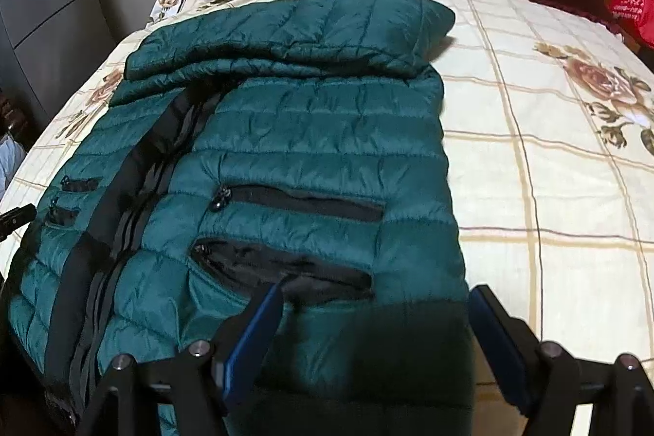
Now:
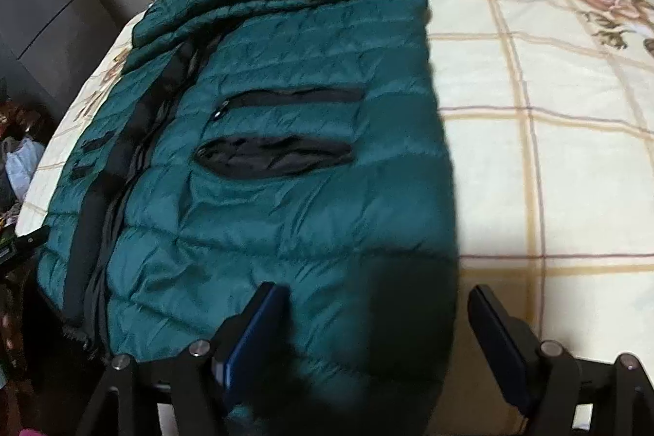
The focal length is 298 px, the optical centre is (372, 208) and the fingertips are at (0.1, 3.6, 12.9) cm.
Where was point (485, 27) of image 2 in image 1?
[497, 126]
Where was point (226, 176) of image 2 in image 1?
[232, 290]
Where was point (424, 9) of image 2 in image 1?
[440, 100]
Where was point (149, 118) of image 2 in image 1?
[137, 181]
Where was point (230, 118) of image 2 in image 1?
[233, 214]
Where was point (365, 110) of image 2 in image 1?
[384, 231]
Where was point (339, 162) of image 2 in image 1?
[360, 297]
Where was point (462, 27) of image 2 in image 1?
[475, 124]
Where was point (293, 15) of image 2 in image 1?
[300, 85]
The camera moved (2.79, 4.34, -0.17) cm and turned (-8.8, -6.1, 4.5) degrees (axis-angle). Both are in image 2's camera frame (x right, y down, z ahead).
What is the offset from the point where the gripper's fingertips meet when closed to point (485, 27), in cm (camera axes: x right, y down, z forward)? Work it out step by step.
Same point in image 1: (497, 126)
Lens distortion: too large to triangulate
Depth ≈ 21.5 cm
Right of the camera ≈ 10.0 cm
Down from the camera ≈ -16.0 cm
From the fingertips = (right, down, depth) - fingertips = (10.0, -16.0, 21.5) - (0.1, 3.6, 12.9) = (9.9, -19.6, 8.6) cm
If I closed now, would that point be between the fingertips? no
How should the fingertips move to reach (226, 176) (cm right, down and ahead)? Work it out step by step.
Same point in image 1: (232, 290)
Lens distortion: too large to triangulate
Depth ≈ 15.6 cm
Right of the camera ≈ -8.4 cm
Down from the camera ≈ -1.8 cm
From the fingertips = (right, down, depth) - fingertips = (-8.4, -1.8, 15.6) - (0.1, 3.6, 12.9) = (-8.5, -5.4, 2.7) cm
If I closed now, would that point be between the fingertips? no
